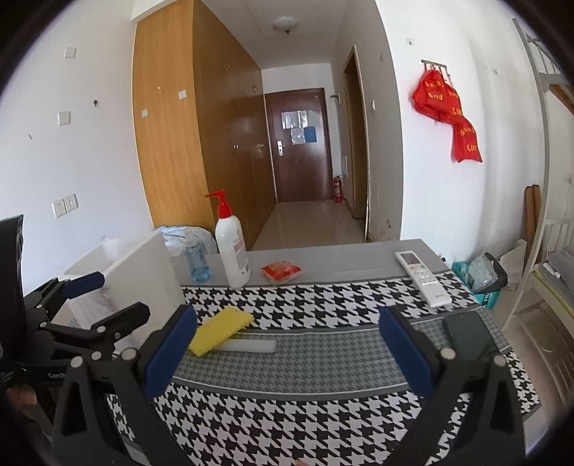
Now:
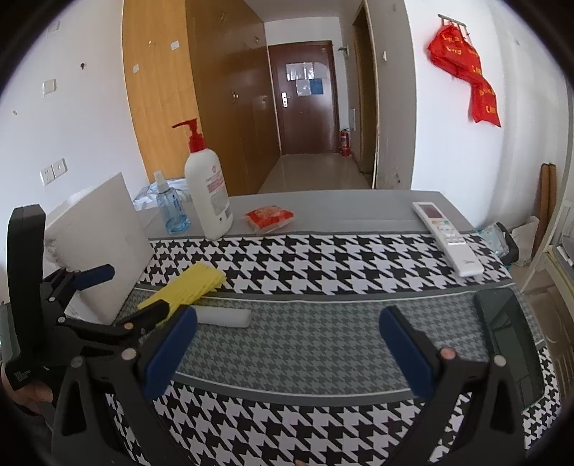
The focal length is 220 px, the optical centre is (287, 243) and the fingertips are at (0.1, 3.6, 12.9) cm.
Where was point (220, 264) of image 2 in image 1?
[245, 308]
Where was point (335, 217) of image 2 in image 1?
[334, 269]
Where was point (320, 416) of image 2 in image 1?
[332, 406]
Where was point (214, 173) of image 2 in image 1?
[238, 236]
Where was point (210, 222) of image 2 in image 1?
[235, 275]
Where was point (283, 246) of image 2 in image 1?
[294, 293]
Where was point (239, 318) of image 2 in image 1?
[267, 346]
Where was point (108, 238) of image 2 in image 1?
[152, 286]
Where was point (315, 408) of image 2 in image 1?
[328, 401]
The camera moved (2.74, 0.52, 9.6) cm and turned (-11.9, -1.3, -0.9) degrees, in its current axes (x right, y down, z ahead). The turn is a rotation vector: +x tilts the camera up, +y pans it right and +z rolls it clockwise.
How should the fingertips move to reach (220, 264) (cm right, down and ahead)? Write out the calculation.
Match in image 1: (245, 308)
Lens distortion: small
With the camera's turn undone = (245, 308) rotated by (11.9, 1.3, 0.9) degrees = (251, 260)
Shift in x = 251 - 220 = 31 px
Pixels from centre = 251 - 287 = -36 px
Depth = (focal length * move right - pixels from centre * move ahead) / shift = (220 * 2.74 - (-36) * 9.6) / 31 = (602.8 - (-345.6)) / 31 = 948.4 / 31 = 30.6 cm
Right of the camera: about -9.6 cm
Down from the camera: about 2.9 cm
From the fingertips = (right, down, depth) - fingertips = (-9.6, 2.9, 30.6) - (0.1, 3.6, 12.9) = (-9.7, -0.7, 17.7) cm
Would the fingertips close on that exact spot? no
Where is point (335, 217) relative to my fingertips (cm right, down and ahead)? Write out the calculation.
Match in image 1: (334, 269)
Lens distortion: small
With the camera's turn undone = (334, 269) rotated by (11.9, 1.3, 0.9) degrees = (339, 224)
Shift in y = 224 - 217 = 7 px, too small to triangulate
Estimated depth: about 36.6 cm
Right of the camera: about 8.1 cm
Down from the camera: about -4.6 cm
From the fingertips = (right, down, depth) - fingertips = (8.1, -4.6, 36.6) - (0.1, 3.6, 12.9) = (8.0, -8.2, 23.7) cm
Would the fingertips close on that exact spot? no
